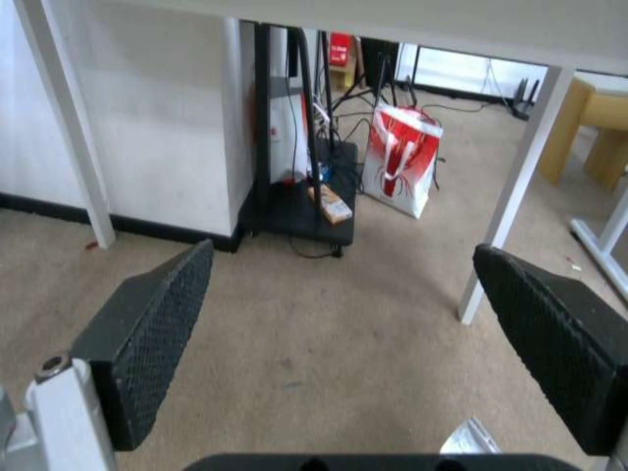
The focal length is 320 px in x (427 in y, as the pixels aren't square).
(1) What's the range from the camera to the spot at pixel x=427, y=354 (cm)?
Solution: ~91.0 cm
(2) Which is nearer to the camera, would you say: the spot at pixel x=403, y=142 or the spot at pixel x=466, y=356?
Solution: The spot at pixel x=466, y=356
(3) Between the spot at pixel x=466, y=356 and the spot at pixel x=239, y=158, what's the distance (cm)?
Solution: ~84.8 cm
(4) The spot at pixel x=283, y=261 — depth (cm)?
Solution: ~111.6 cm
